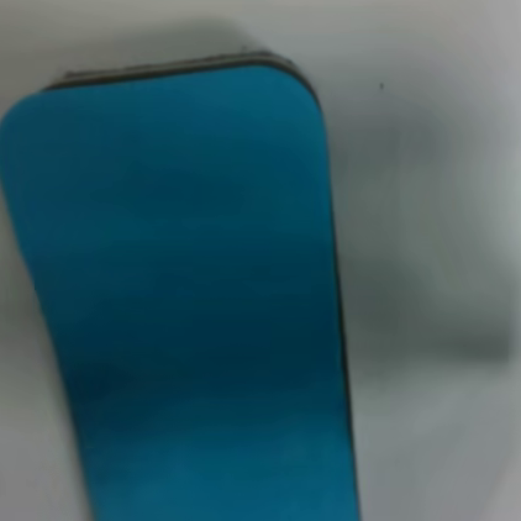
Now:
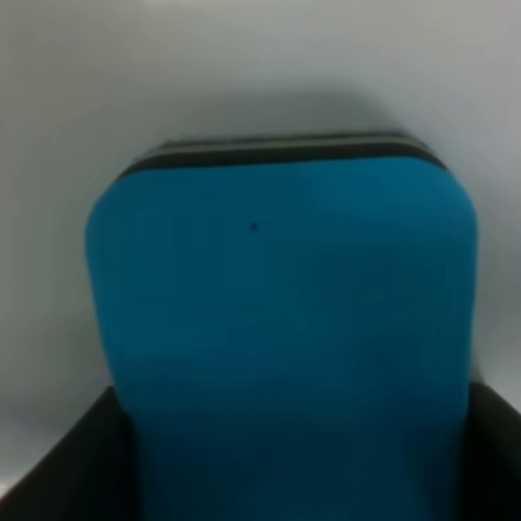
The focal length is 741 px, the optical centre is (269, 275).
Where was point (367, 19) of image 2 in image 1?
out of view
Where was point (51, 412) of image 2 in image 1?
out of view
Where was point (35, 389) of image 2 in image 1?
out of view
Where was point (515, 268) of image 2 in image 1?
out of view
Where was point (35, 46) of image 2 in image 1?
out of view
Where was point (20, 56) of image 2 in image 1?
out of view
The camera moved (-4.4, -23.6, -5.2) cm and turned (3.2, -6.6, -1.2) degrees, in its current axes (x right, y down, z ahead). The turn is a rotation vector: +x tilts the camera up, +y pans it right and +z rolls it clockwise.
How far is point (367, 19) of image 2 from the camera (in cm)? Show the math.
In image 1: out of view, so can't triangulate
Depth by eye ≈ 11.1 cm
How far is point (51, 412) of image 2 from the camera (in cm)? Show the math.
In image 1: out of view, so can't triangulate
Depth by eye ≈ 13.7 cm
